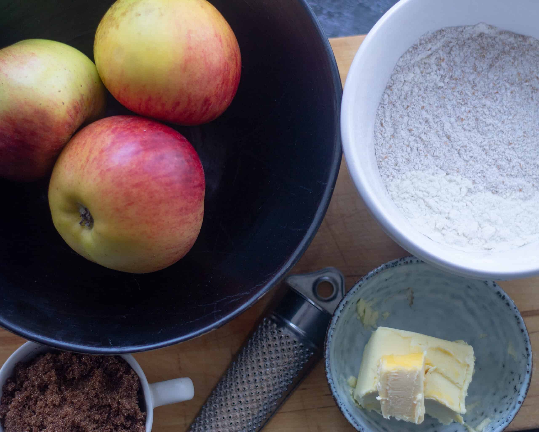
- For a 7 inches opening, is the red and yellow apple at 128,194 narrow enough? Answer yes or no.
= yes
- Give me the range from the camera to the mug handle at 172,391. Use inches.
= 16.8
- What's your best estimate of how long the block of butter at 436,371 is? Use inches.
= 2.5
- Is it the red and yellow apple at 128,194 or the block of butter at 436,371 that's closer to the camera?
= red and yellow apple
